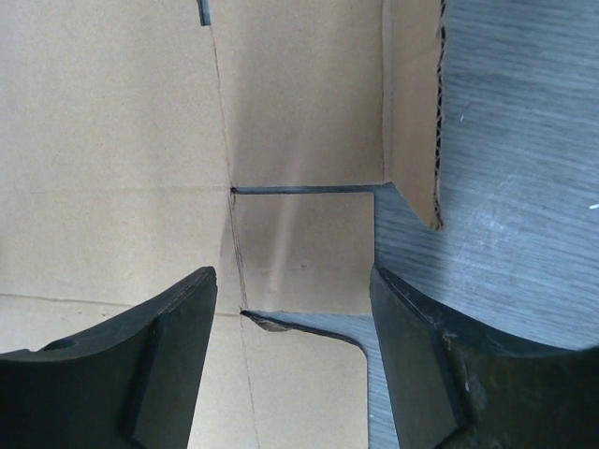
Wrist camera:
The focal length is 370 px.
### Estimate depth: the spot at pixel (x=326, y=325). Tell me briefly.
165 millimeters from the camera.

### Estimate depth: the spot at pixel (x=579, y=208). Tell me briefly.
124 millimeters from the camera.

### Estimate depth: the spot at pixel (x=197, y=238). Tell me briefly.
166 millimeters from the camera.

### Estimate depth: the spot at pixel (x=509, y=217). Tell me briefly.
130 millimeters from the camera.

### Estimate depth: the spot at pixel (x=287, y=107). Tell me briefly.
136 millimeters from the camera.

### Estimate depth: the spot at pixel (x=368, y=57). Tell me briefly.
124 millimeters from the camera.

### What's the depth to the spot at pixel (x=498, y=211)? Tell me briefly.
Close to 131 millimeters.

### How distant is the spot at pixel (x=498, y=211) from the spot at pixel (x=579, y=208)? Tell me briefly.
Somewhere around 25 millimeters.

